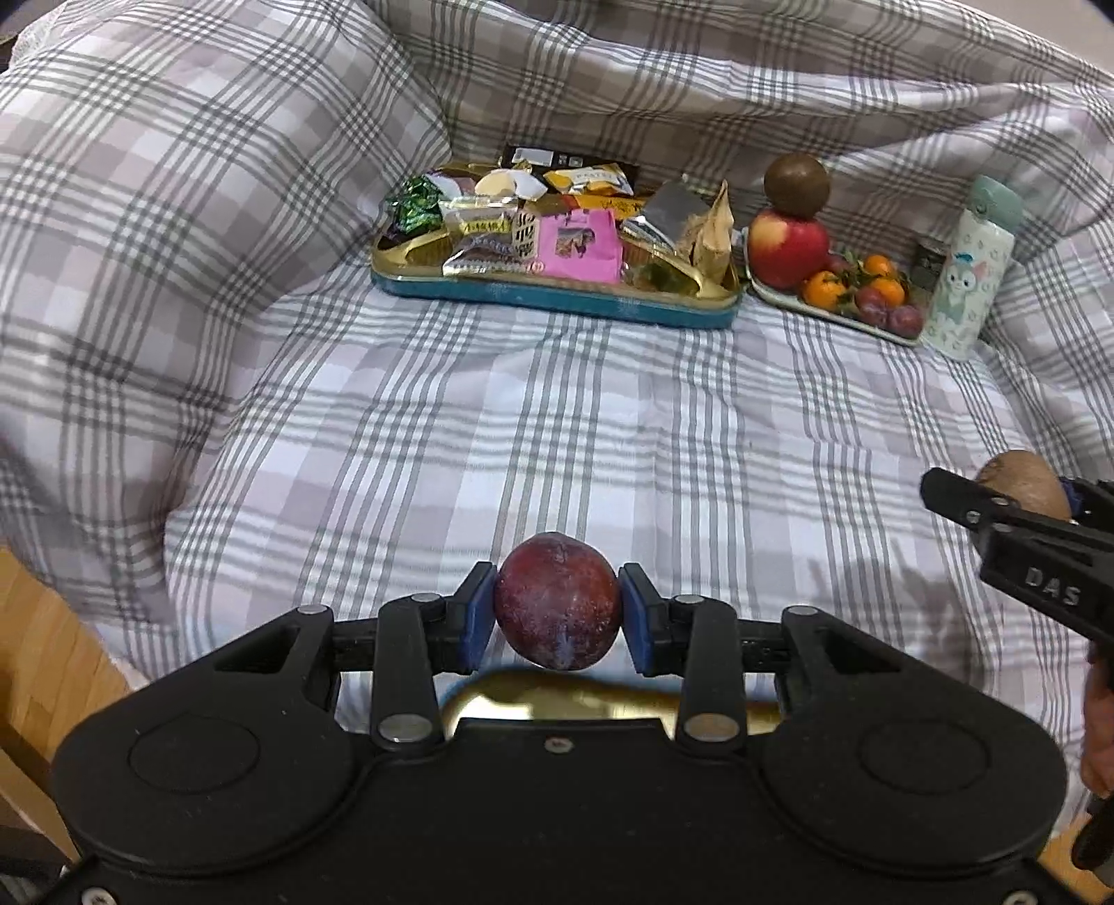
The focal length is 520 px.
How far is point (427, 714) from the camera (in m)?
0.063
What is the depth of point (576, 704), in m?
0.219
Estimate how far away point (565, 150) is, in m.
0.483
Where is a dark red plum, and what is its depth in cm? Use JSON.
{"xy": [558, 603], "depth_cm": 12.7}
